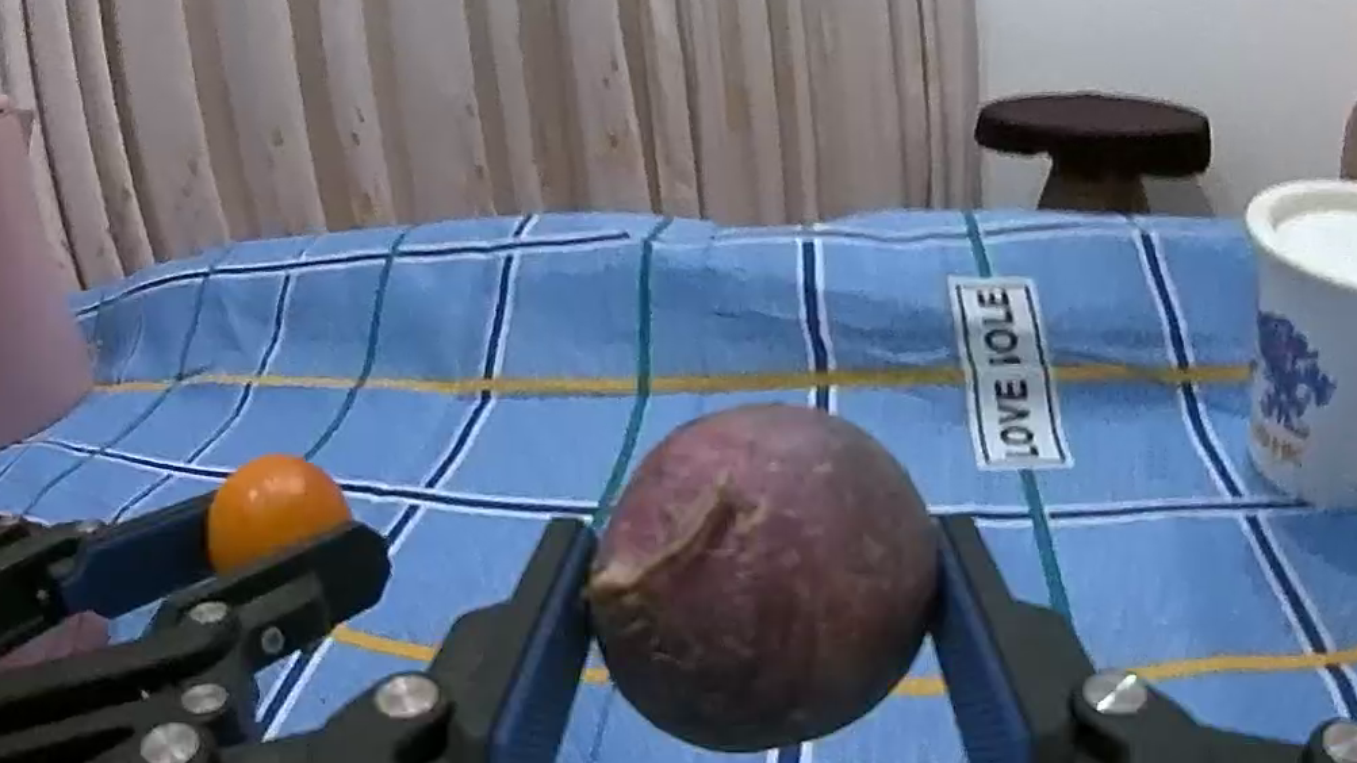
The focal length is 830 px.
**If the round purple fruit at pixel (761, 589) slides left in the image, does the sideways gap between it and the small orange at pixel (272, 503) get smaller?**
yes

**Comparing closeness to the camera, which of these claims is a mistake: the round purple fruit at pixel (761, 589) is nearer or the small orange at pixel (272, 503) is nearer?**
the small orange is nearer

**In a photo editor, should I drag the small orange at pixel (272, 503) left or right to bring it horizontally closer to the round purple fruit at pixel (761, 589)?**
right

